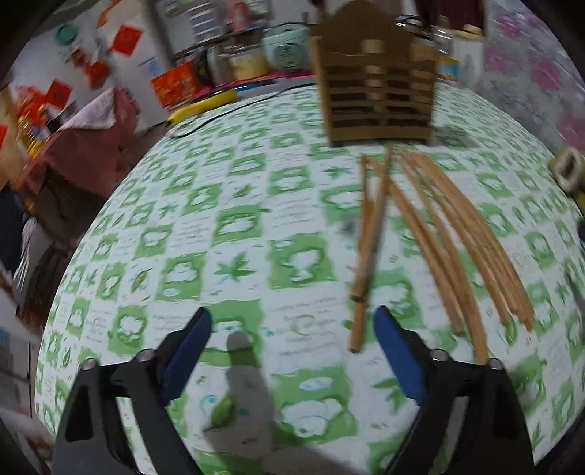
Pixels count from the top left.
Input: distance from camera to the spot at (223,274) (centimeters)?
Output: 15.3 cm
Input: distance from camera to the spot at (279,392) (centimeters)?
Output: 10.0 cm
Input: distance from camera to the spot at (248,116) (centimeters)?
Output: 37.2 cm
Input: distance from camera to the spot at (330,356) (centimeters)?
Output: 11.0 cm
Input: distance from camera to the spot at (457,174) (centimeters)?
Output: 18.9 cm
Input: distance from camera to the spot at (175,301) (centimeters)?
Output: 14.3 cm
